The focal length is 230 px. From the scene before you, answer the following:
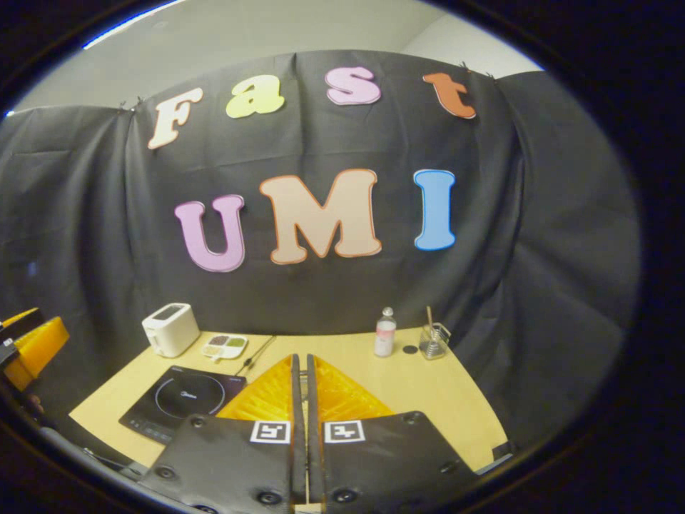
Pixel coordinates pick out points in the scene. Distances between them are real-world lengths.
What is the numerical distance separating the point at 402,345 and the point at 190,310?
80.8 cm

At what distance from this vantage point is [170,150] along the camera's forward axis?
59.2cm

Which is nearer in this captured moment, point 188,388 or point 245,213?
point 188,388

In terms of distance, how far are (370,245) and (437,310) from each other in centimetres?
41.2

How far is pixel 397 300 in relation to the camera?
83.2cm

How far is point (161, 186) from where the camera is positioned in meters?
0.621

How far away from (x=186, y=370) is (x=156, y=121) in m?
1.122

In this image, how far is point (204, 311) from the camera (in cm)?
75.2

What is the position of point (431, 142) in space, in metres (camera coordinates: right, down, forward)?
(0.357, -0.482, 0.719)

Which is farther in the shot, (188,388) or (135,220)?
(135,220)

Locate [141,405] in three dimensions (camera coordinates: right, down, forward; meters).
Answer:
(-0.446, 0.405, 0.260)

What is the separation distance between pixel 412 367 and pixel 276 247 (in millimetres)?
645

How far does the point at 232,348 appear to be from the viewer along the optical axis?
0.664 m

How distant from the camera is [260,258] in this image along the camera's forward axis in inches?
30.17

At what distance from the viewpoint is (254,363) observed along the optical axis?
24.42 inches

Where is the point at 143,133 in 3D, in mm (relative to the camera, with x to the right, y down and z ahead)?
(-826, -642, 562)

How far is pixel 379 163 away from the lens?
73.0cm

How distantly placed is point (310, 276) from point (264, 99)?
2.624 ft

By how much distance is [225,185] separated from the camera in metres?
0.690

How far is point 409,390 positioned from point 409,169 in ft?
2.598
